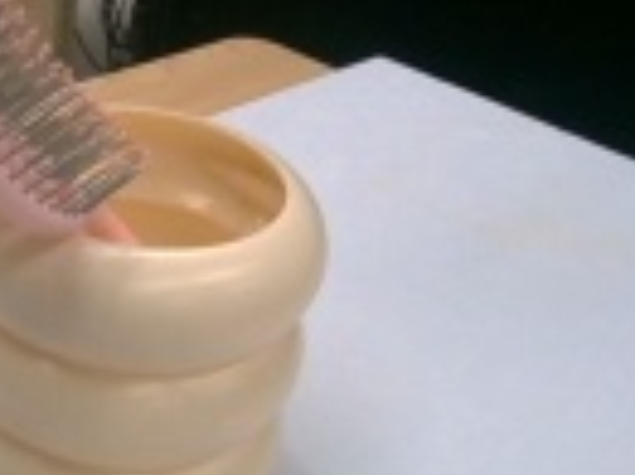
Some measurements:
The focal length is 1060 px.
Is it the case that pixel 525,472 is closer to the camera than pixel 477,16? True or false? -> true
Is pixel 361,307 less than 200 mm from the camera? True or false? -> false
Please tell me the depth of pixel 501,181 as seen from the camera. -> The camera's distance to pixel 501,181 comes out to 546 mm.
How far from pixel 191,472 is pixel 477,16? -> The vector from pixel 477,16 to pixel 191,472 has a length of 1139 mm.
